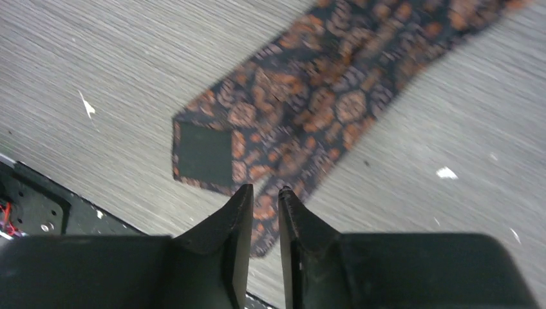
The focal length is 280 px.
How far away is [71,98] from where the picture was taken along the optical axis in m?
0.234

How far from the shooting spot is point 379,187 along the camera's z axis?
0.196 m

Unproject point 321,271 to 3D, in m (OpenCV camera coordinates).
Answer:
(0.008, 0.018, 0.045)

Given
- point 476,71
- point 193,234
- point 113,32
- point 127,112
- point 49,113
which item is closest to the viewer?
point 193,234

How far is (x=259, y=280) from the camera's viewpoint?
10.21 inches

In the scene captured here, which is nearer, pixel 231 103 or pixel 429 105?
pixel 429 105

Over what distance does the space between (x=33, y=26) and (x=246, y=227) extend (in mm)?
246

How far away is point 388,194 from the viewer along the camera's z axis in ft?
0.645

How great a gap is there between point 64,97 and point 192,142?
12.3 centimetres

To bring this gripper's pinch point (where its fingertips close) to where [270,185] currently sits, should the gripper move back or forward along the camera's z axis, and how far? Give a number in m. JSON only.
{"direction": "forward", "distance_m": 0.068}

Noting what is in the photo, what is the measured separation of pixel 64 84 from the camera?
0.756 feet

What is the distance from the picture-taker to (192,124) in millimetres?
212

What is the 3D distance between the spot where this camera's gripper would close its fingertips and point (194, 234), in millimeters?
71

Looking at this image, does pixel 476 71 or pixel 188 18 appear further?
pixel 188 18

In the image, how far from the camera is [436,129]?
17.3 centimetres

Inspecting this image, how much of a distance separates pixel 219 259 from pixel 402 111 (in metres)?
0.161

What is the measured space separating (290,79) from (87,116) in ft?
0.589

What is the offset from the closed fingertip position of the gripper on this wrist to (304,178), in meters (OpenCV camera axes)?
(0.029, -0.003, 0.058)

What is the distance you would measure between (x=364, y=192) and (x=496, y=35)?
0.118 metres

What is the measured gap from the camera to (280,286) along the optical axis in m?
0.256

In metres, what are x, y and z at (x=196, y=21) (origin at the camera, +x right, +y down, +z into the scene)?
(-0.049, -0.091, 0.184)

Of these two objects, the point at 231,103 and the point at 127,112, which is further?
the point at 127,112

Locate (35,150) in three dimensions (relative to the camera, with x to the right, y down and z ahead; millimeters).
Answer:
(-229, -7, 269)

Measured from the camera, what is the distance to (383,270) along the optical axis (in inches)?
1.24

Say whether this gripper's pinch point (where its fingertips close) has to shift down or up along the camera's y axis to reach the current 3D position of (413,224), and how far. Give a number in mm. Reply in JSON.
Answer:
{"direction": "down", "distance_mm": 30}

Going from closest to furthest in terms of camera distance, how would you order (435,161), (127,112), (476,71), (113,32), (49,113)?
1. (476,71)
2. (435,161)
3. (113,32)
4. (127,112)
5. (49,113)

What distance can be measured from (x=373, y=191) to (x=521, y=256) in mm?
109
